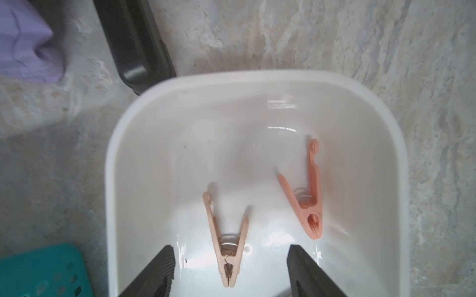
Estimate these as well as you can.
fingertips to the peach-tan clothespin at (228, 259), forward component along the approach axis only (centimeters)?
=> 3.4 centimeters
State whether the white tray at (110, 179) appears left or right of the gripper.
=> left
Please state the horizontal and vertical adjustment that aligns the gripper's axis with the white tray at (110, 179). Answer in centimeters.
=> left: 6.7 centimeters, up: 3.6 centimeters
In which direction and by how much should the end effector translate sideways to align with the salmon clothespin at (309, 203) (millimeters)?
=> right: 68 millimeters
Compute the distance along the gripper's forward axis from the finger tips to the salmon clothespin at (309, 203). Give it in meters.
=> 0.053 meters
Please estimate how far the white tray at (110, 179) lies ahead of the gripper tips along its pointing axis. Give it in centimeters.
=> 1.4 centimeters
